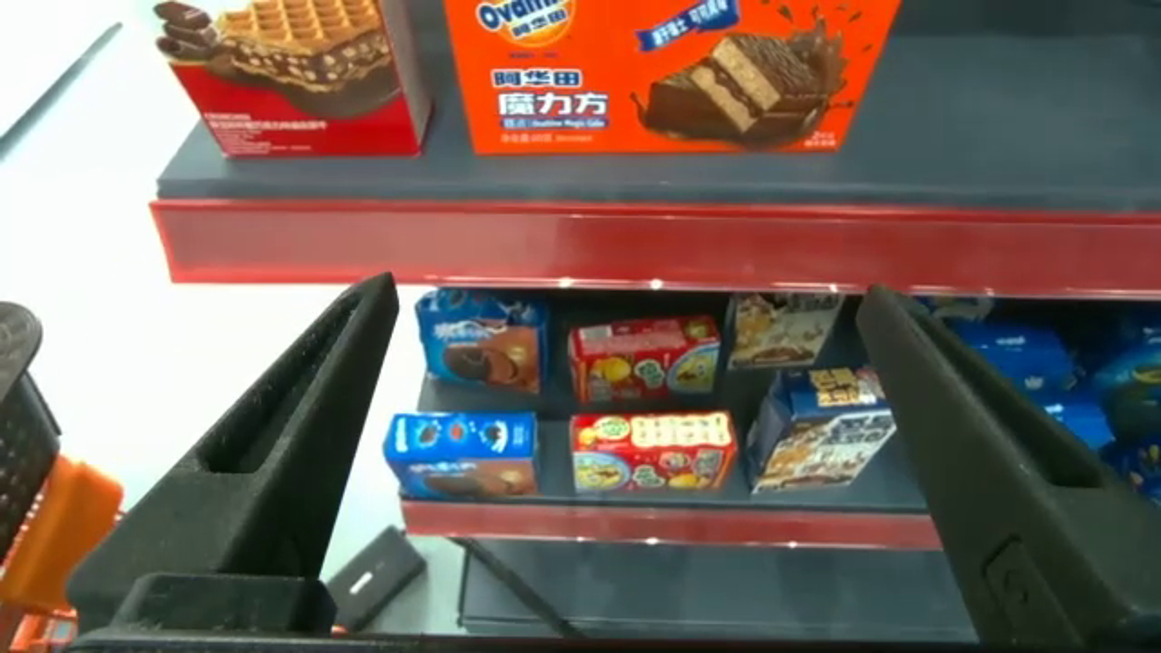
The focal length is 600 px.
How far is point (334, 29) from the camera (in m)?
0.214
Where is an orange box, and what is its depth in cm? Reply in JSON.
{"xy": [594, 75], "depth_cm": 23.1}
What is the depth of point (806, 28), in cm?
21.7
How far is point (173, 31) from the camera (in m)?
0.213
